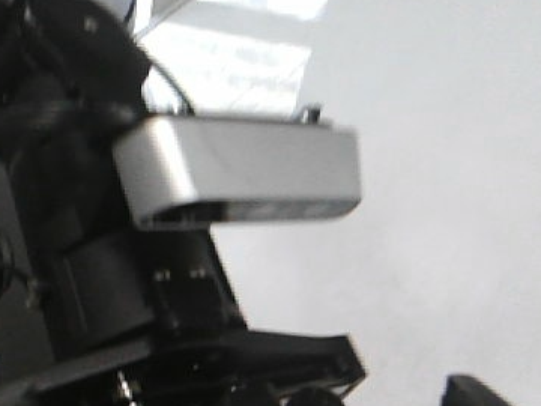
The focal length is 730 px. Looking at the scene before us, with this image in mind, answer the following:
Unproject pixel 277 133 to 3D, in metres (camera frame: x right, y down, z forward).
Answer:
(0.002, -0.019, 0.201)

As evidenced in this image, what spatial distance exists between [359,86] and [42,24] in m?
0.376

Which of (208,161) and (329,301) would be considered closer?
(208,161)

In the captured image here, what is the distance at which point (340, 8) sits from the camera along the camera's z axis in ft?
2.323

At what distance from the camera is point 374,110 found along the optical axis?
1.923 ft

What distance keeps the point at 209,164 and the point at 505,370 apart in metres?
0.263

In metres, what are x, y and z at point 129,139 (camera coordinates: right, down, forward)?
(-0.038, -0.017, 0.197)

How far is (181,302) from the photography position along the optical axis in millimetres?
219

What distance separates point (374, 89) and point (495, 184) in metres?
0.166

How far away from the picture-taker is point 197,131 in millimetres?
190

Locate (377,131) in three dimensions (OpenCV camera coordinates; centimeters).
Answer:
(8.2, -5.5, 56.9)

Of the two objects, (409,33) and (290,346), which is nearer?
(290,346)

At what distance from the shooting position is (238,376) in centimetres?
22.8

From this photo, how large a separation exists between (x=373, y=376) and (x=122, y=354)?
0.828ft

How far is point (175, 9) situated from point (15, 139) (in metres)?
0.730

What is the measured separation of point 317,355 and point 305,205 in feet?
0.218

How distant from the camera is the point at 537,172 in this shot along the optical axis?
45.3 cm

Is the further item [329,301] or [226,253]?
[226,253]

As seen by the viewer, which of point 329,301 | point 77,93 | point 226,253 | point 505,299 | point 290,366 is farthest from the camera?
point 226,253

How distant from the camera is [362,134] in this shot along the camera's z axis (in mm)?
578

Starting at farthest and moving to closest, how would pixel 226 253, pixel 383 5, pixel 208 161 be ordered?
1. pixel 383 5
2. pixel 226 253
3. pixel 208 161

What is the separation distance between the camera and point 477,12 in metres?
0.576

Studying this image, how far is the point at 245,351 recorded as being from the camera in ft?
0.739
